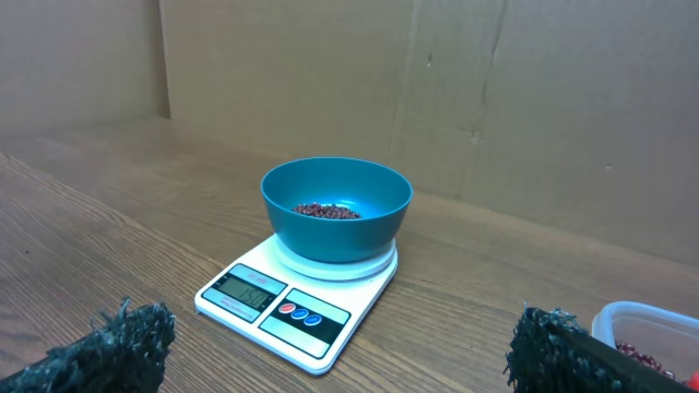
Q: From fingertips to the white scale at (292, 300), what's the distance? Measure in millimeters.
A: approx 261 mm
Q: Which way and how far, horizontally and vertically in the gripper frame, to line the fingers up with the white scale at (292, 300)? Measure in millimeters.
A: Shift 54 mm to the left and 164 mm down.
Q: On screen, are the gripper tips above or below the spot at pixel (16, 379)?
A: In the image, the gripper tips are above the spot at pixel (16, 379).
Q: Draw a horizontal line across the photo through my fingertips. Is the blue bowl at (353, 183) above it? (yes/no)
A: Yes.
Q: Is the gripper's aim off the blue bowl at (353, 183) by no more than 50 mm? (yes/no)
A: no
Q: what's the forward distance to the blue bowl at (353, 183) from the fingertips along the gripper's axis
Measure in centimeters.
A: The blue bowl at (353, 183): 36.5 cm.
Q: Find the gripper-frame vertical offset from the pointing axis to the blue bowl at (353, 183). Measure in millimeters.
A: The gripper's vertical error to the blue bowl at (353, 183), expressed in its own frame, is 112 mm down.
